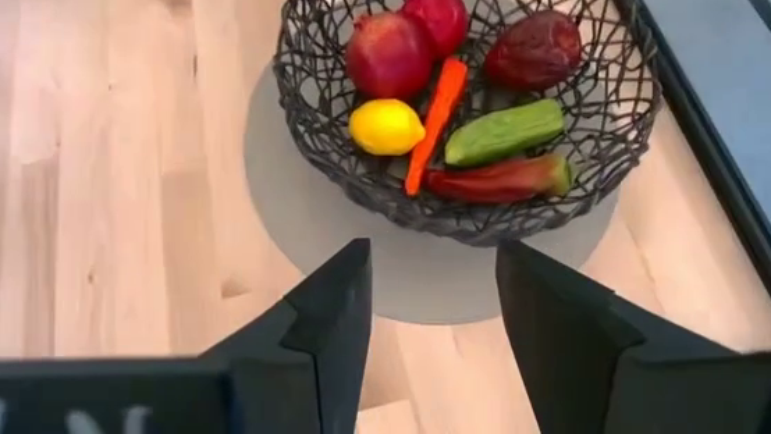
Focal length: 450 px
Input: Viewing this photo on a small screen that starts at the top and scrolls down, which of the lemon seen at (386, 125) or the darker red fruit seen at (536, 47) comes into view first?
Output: The darker red fruit.
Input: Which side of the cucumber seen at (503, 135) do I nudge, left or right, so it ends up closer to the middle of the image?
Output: Right.
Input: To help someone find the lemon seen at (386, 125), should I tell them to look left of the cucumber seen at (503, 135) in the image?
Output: Yes.
